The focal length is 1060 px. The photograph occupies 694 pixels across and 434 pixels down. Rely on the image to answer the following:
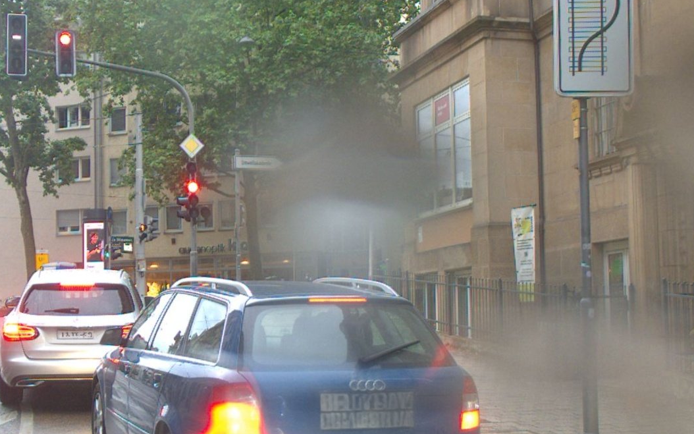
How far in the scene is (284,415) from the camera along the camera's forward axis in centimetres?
527

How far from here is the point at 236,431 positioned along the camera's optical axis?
521 cm

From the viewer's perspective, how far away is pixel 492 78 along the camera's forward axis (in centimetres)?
1850

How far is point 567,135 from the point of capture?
706 inches

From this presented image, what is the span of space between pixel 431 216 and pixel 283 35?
23.4 m

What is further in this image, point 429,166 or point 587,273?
point 429,166

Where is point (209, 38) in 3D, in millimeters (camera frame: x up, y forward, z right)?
(6911, 43158, -5595)

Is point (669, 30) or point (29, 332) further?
point (669, 30)

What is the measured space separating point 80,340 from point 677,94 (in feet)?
28.4

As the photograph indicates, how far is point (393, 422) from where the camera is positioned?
17.8ft

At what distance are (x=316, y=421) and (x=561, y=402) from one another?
21.9ft

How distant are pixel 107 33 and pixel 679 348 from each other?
3479cm

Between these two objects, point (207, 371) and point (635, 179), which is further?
point (635, 179)

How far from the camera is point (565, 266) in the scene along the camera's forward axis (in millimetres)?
17852

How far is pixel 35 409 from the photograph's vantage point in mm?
11252

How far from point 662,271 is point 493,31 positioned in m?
5.56

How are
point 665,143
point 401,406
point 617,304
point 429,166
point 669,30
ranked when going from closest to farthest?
point 401,406, point 665,143, point 669,30, point 617,304, point 429,166

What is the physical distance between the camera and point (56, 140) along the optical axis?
207 feet

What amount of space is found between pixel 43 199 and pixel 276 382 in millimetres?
60538

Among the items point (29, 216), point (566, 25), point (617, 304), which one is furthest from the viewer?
point (29, 216)

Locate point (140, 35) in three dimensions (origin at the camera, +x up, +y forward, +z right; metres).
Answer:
(7.84, 47.78, -9.32)

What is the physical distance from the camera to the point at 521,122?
60.9 feet

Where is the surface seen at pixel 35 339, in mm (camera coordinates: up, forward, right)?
(-1231, 10953, -3280)
